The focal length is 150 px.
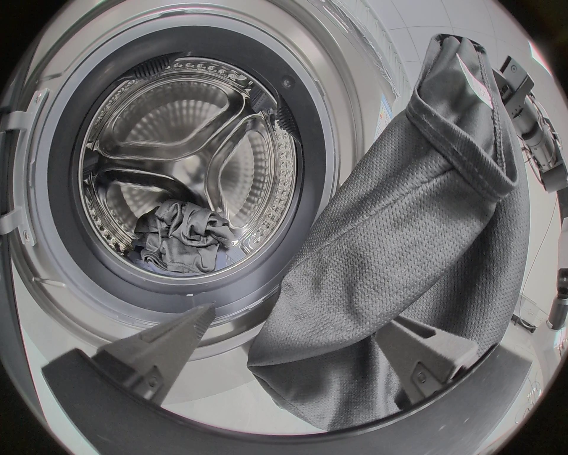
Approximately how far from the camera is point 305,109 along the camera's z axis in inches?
6.08

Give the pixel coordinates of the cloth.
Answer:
(403, 249)

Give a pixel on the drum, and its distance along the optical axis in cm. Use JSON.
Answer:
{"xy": [181, 238], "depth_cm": 23.8}

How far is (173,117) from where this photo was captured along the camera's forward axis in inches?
10.07

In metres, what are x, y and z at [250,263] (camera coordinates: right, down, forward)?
(-0.054, 0.060, 0.249)

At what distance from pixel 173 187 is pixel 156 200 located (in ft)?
0.197

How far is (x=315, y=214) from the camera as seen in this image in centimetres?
21.2

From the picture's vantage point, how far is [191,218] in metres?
0.247

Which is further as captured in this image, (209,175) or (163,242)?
(209,175)

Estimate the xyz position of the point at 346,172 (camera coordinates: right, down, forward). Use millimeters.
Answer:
(99, -86, 221)

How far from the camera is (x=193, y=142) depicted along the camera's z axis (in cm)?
30.5

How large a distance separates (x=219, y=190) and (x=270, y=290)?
0.304 m

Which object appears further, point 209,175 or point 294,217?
point 209,175

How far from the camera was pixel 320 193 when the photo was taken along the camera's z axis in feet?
0.666

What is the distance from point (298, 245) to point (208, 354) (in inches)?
8.58

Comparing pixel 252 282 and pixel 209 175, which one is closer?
pixel 252 282

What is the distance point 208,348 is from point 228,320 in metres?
0.063

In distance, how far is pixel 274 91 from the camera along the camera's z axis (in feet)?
0.519

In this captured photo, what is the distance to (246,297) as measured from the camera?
0.647ft
